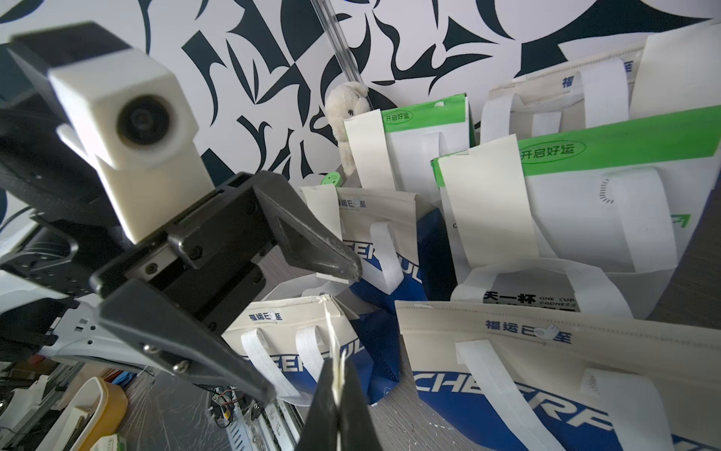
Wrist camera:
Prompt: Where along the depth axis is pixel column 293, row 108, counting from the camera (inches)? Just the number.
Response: 29.5

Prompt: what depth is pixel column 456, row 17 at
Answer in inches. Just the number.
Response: 19.3

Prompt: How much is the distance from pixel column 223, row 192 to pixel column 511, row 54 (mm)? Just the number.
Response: 571

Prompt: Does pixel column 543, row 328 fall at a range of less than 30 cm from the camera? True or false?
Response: true

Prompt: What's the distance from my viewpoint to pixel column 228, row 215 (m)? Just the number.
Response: 0.150

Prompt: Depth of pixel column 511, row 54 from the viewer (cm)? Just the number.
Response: 47.2

